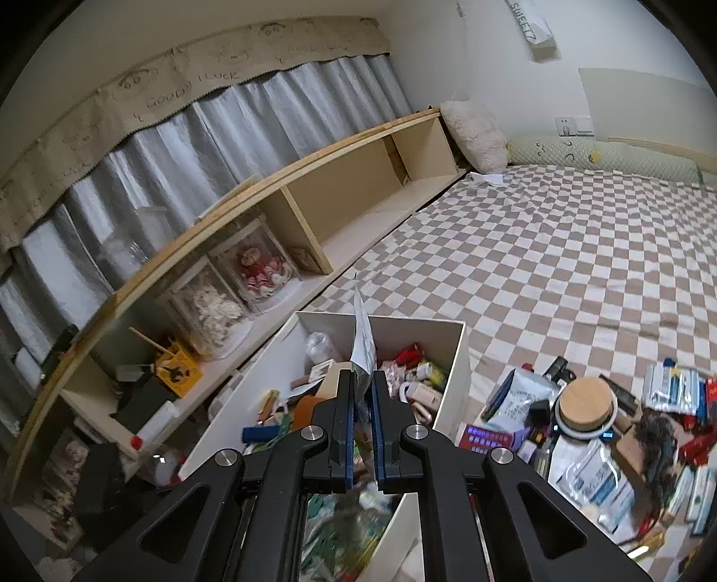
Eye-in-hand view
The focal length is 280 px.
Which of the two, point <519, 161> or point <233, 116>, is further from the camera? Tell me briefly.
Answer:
I think point <519, 161>.
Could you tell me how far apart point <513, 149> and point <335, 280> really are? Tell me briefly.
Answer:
92.5 centimeters
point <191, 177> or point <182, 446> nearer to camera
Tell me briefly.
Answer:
The closer one is point <182, 446>.
